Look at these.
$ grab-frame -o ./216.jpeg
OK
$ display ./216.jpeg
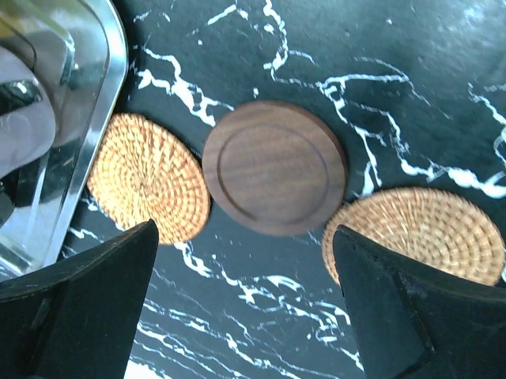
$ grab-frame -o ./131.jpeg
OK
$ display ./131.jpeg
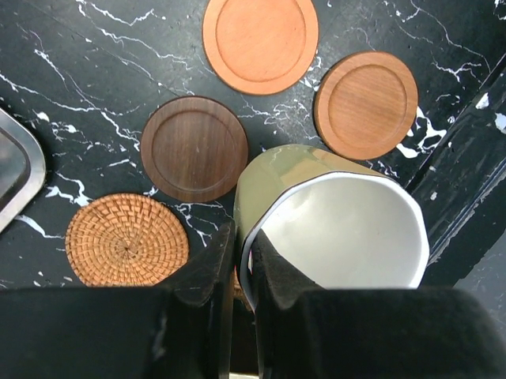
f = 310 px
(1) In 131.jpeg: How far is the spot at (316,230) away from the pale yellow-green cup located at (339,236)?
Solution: 0.7 inches.
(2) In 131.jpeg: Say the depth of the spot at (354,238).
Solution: 6.6 inches.
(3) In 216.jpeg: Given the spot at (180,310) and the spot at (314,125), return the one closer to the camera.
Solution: The spot at (314,125).
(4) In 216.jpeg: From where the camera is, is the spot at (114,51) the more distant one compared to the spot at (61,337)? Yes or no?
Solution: Yes.
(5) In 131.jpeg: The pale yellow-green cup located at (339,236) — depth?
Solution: 7.0 inches.
